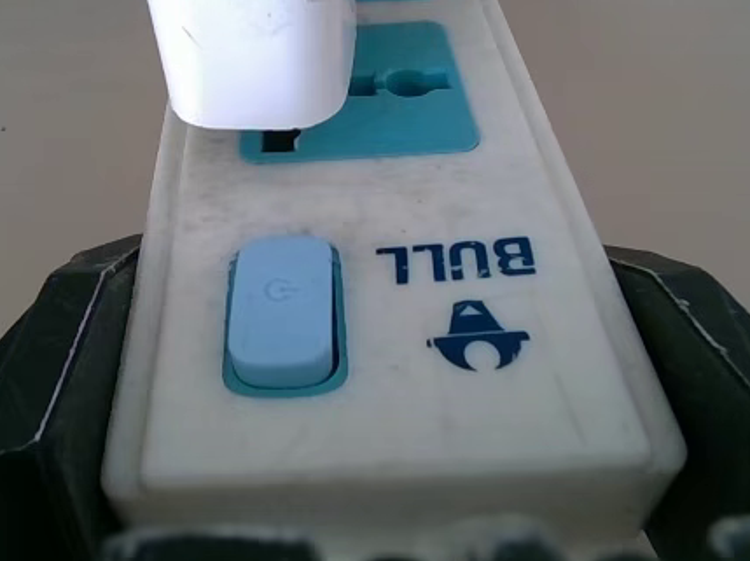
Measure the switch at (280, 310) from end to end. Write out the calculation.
True size ≈ 1.7 cm
Edge pixels: (280, 236), (280, 388)
Apparent size = 388 - 236 = 152 px
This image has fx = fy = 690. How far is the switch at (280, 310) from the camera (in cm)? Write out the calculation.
Depth = focal length · true size / apparent size = 690 · 1.7 / 152 = 7.7 cm
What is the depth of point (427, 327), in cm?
7.5
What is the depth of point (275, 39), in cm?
8.1
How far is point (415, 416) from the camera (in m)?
0.068
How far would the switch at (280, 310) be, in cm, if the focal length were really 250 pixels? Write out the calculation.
Depth = focal length · true size / apparent size = 250 · 1.7 / 152 = 2.8 cm
